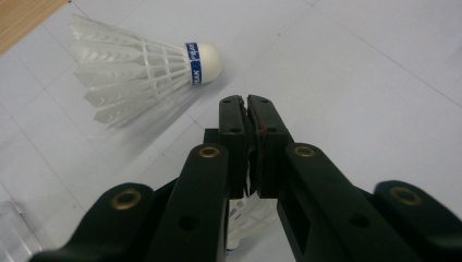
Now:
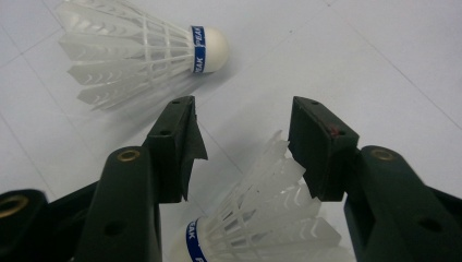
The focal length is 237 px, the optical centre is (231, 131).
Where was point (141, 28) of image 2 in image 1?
[141, 52]
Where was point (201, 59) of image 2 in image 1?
[197, 71]
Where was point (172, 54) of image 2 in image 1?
[171, 70]
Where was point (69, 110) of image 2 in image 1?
[88, 132]
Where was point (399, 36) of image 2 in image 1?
[383, 24]
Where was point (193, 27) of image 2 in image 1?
[187, 44]
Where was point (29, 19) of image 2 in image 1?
[48, 57]
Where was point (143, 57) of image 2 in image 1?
[146, 76]
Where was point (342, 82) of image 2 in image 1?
[333, 75]
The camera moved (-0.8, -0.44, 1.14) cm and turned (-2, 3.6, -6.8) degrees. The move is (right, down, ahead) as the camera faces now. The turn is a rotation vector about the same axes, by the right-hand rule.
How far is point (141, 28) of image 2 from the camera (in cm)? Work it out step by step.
Match in image 1: (141, 52)
Lens distortion: small
With the camera's turn undone = (141, 52) rotated by (2, -3.6, 6.8) degrees = (133, 29)
Shift in x = 133 - 141 = -8 px, too small to triangulate
Estimated depth ~ 11.1 cm
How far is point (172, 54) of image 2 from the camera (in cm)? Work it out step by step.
Match in image 1: (171, 70)
Lens distortion: small
With the camera's turn undone = (171, 70) rotated by (2, -3.6, 6.8) degrees = (163, 52)
Shift in x = 163 - 172 = -9 px, too small to triangulate
Estimated depth ~ 12.3 cm
